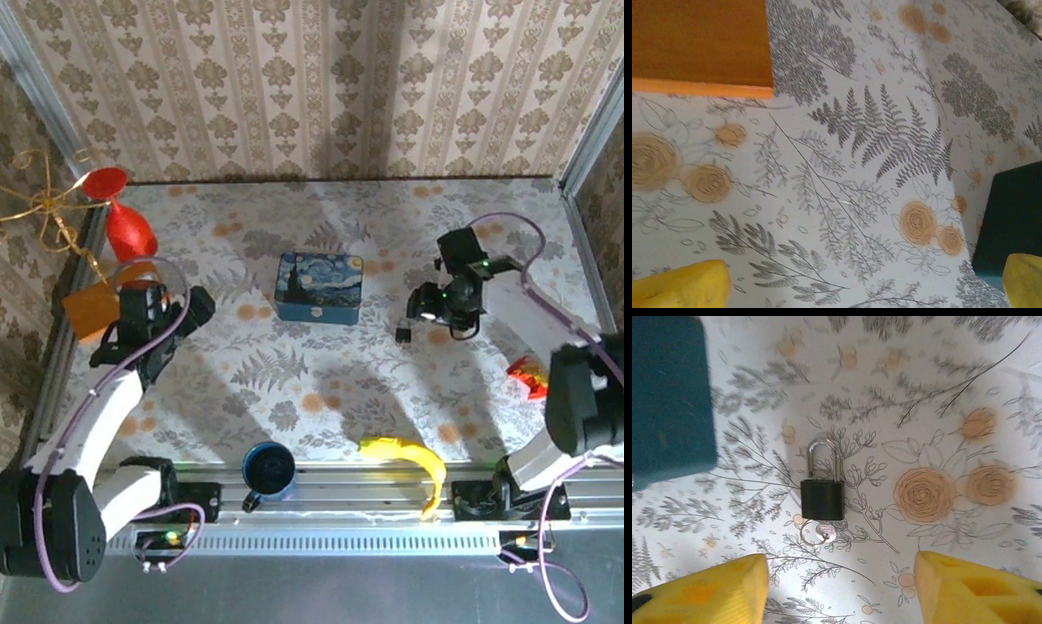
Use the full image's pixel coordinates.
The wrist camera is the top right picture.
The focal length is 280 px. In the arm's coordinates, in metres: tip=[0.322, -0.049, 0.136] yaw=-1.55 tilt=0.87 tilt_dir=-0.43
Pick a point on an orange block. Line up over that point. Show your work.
Orange block: pixel (699, 42)
Going straight down, the gripper lands at: (787, 265)
Error right in the picture ≈ -0.078 m
Error up in the picture ≈ 0.152 m
Picture right, in the arm's axes = (cos(yaw), sin(yaw)) = (cos(-1.55), sin(-1.55)) = (0.021, -1.000)
Picture up, in the arm's axes = (-sin(yaw), cos(yaw)) = (1.000, 0.021)
Move = error right × picture right + error up × picture up = -0.078 × (0.021, -1.000) + 0.152 × (1.000, 0.021) = (0.150, 0.081) m
Goal = tip + move = (0.322, -0.049) + (0.150, 0.081) = (0.472, 0.032) m
Distance to move = √(0.150² + 0.081²) = 0.170 m
Already lined up (within 0.02 m)? 0.170 ≥ 0.02, so no
